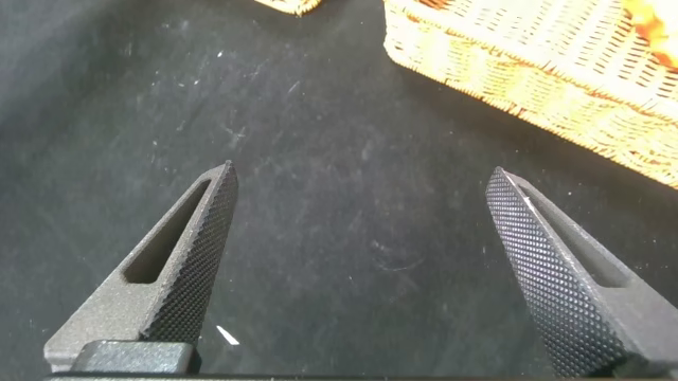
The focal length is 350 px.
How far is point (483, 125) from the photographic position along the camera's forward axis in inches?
10.62

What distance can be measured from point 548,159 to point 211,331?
0.29m

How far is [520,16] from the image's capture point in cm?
28.1

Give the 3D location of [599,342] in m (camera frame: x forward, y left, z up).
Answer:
(0.072, -0.055, -0.031)

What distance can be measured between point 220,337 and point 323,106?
20.8cm

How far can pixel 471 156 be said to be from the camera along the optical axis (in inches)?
10.42

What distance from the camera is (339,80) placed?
12.15 inches

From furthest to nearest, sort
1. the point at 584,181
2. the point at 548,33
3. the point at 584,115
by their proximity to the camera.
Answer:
the point at 548,33 > the point at 584,181 > the point at 584,115

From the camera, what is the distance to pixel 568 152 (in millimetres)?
250

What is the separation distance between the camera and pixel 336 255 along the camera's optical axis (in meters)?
0.27

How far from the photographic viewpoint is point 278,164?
11.73 inches

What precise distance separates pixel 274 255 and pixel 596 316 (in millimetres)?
230

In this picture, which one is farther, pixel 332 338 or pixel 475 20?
pixel 475 20

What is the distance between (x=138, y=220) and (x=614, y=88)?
0.37 metres

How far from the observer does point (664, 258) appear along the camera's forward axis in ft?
0.72

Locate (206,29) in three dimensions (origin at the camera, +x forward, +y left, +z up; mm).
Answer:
(361, 138, 174)

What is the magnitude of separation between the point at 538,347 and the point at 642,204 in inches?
4.76

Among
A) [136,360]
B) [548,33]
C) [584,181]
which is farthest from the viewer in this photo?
[548,33]

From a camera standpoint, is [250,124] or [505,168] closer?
[505,168]

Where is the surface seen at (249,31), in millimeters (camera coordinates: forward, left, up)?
(347, 88, 165)

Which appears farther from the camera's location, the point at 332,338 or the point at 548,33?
the point at 548,33

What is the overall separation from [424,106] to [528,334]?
18.4cm

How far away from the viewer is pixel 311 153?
11.57 inches
